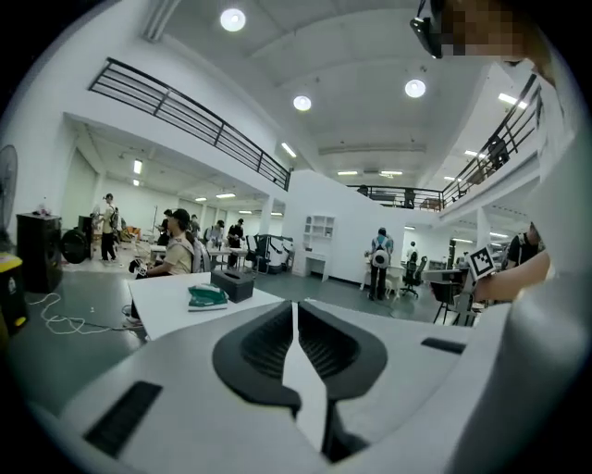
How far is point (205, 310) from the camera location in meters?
0.459

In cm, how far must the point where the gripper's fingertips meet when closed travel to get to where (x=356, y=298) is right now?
321.6

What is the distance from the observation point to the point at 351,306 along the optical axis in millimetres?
2290

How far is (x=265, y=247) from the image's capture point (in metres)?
3.713

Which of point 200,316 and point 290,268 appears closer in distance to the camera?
point 200,316

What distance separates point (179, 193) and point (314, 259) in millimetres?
5902

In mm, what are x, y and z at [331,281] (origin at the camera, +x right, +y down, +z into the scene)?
(1061, 1402, 3801)

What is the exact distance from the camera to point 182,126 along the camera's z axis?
1945mm

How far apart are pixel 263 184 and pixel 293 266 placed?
2687mm

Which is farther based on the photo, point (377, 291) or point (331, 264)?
point (331, 264)

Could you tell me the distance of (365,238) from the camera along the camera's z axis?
373.4 cm

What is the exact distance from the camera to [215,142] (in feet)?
8.623

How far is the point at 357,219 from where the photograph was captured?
388.3 centimetres

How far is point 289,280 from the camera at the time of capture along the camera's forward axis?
338.1cm

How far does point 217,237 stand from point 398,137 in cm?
754.4

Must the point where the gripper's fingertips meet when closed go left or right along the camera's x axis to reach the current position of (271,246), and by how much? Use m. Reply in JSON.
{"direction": "left", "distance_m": 0.643}

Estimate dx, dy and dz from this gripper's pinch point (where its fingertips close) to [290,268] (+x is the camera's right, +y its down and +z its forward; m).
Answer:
(-0.124, 1.064, 4.145)

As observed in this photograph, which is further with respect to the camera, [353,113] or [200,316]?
[353,113]

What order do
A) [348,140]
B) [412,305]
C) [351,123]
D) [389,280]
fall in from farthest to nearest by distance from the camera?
[348,140], [351,123], [389,280], [412,305]

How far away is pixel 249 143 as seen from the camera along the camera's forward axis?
11.560 feet

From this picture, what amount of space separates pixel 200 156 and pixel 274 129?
3.213 metres

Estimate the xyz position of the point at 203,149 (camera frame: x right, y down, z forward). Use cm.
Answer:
(-194.2, -177.8, 238.1)

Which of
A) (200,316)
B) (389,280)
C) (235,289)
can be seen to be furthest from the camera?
(389,280)

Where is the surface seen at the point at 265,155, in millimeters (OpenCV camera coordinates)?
(-944, -2496, 4059)

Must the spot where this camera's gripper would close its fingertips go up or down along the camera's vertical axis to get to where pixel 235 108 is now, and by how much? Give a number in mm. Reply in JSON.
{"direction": "up", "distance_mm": 3448}

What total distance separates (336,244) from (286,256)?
157.7 centimetres

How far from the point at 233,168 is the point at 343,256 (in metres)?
3.853
